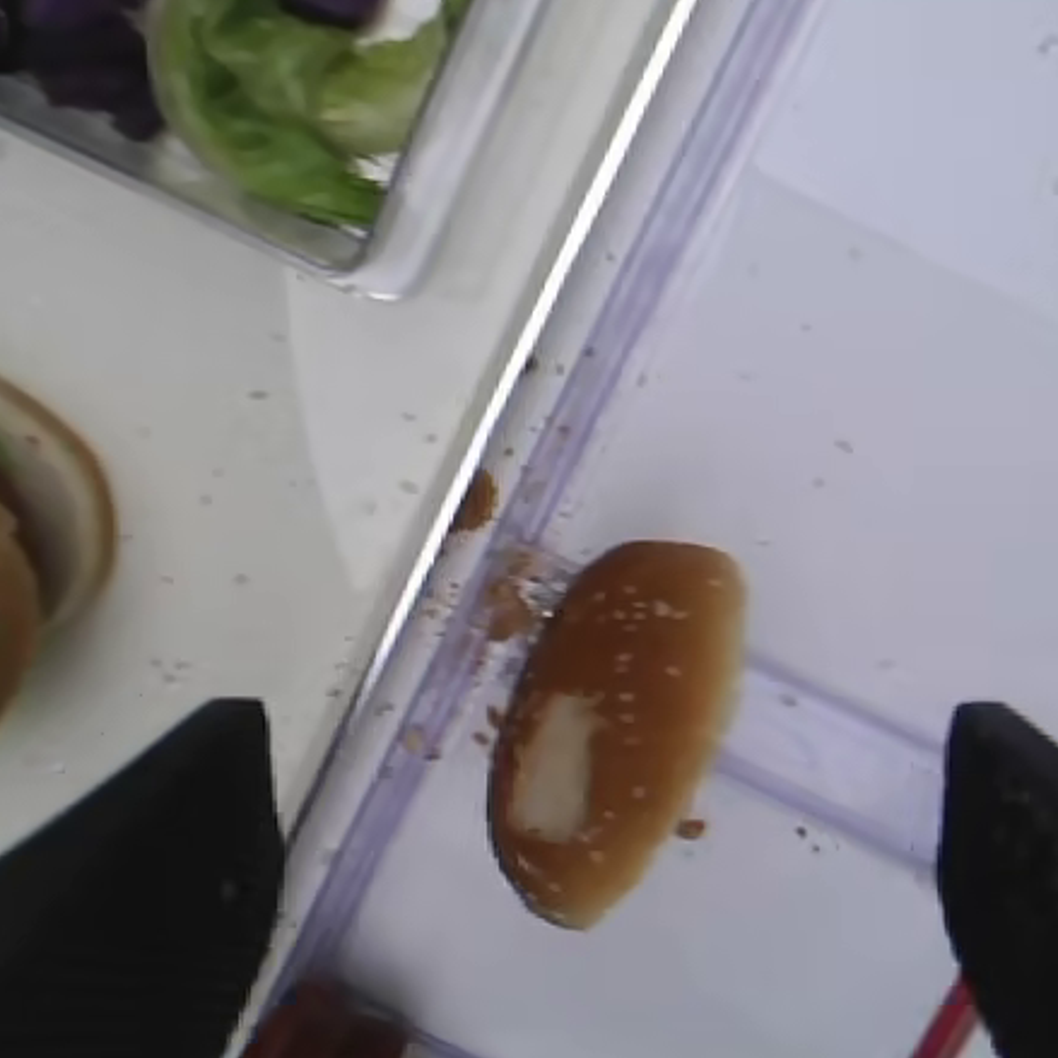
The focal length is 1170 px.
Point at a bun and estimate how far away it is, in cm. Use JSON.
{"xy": [622, 697], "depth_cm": 23.8}
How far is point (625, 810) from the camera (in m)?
0.23
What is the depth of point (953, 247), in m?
0.30
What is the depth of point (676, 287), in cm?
30.4
